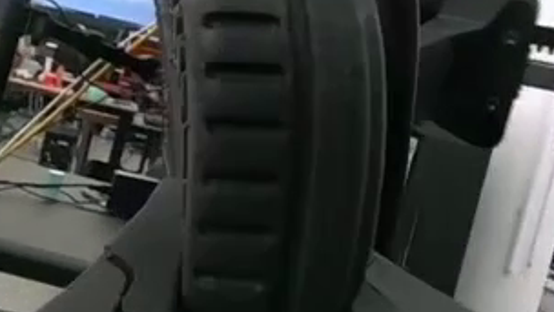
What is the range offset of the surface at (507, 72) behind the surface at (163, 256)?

~15.2 cm

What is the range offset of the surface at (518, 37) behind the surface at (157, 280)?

~15.6 cm

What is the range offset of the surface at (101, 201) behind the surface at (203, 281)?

~116.7 cm

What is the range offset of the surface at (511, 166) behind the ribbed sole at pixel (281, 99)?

~360.3 cm

